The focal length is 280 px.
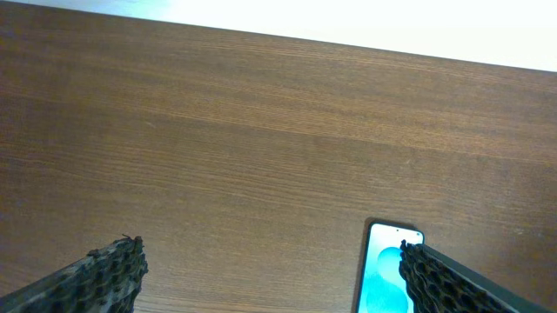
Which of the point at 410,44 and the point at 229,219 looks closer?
the point at 229,219

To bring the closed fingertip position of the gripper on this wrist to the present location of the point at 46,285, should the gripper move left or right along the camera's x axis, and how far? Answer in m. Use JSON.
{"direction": "left", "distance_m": 0.052}

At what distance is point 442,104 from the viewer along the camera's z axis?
429mm

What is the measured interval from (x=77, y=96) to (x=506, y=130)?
0.649 m

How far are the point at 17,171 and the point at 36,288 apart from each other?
1.513 feet

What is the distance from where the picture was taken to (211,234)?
0.391 meters

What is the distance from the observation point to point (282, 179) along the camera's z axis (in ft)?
1.329

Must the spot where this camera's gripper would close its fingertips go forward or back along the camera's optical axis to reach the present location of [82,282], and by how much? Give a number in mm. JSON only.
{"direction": "back", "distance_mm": 28}

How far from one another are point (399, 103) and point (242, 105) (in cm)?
23.7

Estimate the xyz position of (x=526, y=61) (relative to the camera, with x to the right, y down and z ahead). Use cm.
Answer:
(38.8, -15.0, 43.8)

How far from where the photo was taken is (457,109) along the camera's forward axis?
428 millimetres

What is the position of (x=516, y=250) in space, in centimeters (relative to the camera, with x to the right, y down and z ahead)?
(33.8, 13.4, 39.8)

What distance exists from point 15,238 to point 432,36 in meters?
0.672

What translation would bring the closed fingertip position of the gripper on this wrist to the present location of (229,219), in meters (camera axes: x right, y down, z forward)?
(-0.069, 0.054, 0.299)

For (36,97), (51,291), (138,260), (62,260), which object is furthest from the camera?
(36,97)

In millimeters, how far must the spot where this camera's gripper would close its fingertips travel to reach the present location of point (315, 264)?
318

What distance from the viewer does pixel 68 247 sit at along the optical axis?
38.3cm

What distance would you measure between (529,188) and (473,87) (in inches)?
6.69

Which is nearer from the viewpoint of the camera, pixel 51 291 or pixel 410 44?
pixel 51 291

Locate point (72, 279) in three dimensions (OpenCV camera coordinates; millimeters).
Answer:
(-49, 29, 66)

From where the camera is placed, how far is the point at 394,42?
435 millimetres

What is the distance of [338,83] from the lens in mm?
429

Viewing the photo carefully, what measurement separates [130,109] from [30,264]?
248mm

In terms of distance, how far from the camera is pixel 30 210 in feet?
1.275

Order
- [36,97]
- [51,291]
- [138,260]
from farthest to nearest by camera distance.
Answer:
[36,97]
[138,260]
[51,291]

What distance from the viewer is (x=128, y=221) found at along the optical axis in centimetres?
39.0
